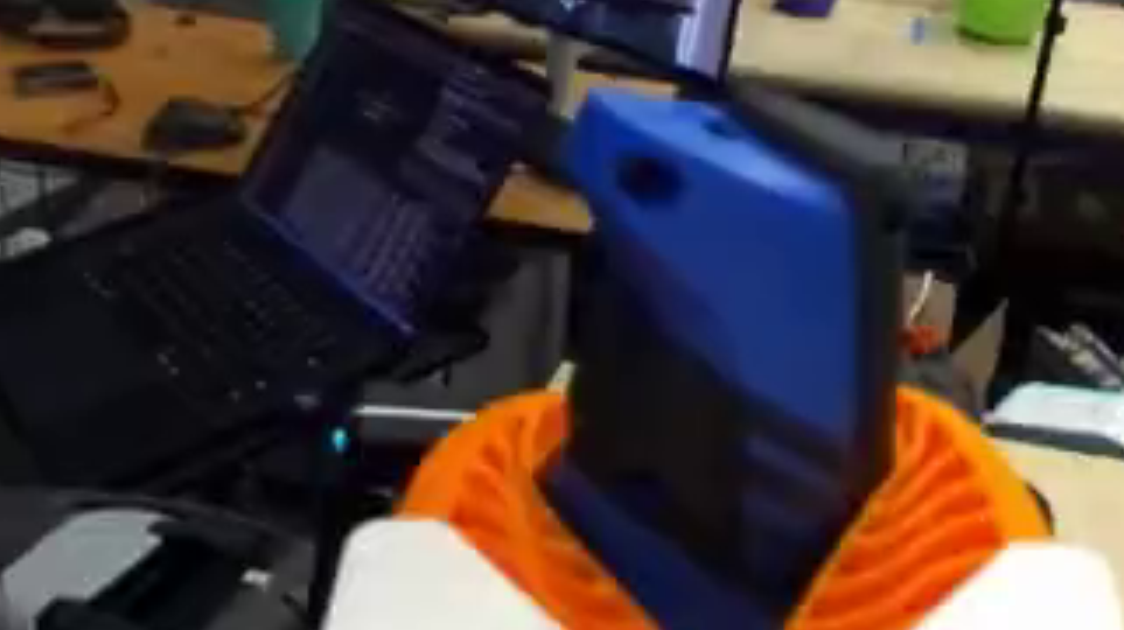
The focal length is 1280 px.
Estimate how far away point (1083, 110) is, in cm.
227.7
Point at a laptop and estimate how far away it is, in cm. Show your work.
Position in the image: (208, 316)
Endpoints: (22, 433), (519, 69)
Apparent span = √((519 - 22)² + (433 - 69)²) = 616 px
Actual span ≈ 41.9 cm
Distance = focal length · actual span / apparent span = 1280 · 41.9 / 616 = 87.1 cm
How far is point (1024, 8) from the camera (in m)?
2.675
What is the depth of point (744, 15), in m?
2.689
